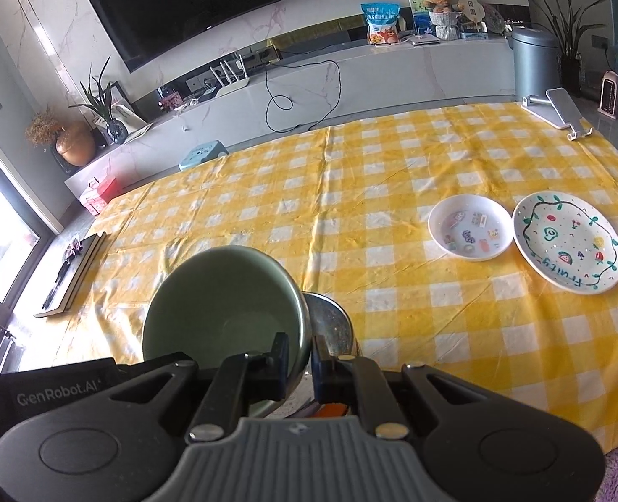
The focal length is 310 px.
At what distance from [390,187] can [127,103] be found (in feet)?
6.796

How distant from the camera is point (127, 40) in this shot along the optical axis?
1.325m

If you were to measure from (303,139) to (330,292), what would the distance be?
0.361 m

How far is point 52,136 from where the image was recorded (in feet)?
5.490

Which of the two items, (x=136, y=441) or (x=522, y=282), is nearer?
(x=136, y=441)

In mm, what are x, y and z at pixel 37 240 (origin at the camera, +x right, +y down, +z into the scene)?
(-2302, -122, 1932)

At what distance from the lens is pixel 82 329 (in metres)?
0.416

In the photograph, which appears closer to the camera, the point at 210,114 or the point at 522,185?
the point at 522,185

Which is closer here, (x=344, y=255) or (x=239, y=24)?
(x=344, y=255)

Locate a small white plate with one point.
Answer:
(469, 227)

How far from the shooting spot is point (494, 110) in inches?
18.51

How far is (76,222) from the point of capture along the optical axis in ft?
6.477

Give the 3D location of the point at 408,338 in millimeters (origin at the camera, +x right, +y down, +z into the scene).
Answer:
(89, 76, 262)

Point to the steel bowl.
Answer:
(331, 324)

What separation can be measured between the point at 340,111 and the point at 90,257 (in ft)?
4.450

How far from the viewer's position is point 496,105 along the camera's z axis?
1.582ft

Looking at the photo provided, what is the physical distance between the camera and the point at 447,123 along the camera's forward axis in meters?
0.476

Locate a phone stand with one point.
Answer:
[558,110]

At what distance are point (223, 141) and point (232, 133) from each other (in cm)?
7.8

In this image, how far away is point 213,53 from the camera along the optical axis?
59.72 inches

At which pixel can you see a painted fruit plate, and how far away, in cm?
(568,248), 24.6 cm
